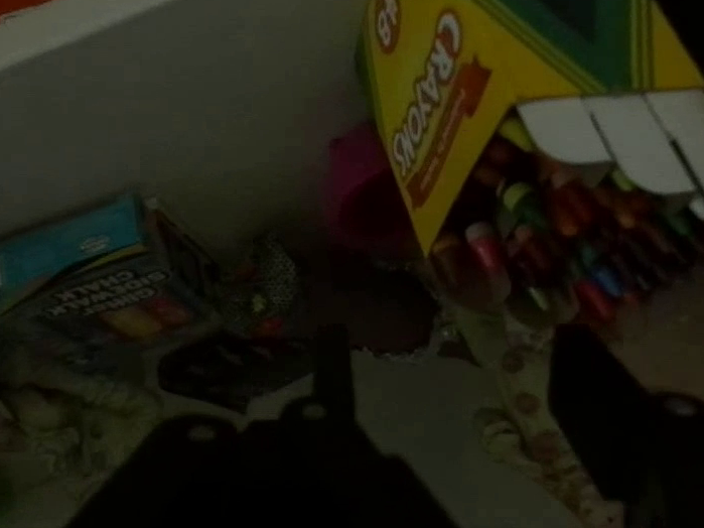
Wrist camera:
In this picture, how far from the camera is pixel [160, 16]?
22.6 centimetres
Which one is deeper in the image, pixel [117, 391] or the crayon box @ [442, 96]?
pixel [117, 391]
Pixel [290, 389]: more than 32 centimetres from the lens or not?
yes
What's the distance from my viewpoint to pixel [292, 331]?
32.9 centimetres
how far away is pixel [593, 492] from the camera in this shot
31.0 centimetres
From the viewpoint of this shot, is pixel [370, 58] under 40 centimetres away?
yes
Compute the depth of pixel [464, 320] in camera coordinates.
35.1 centimetres
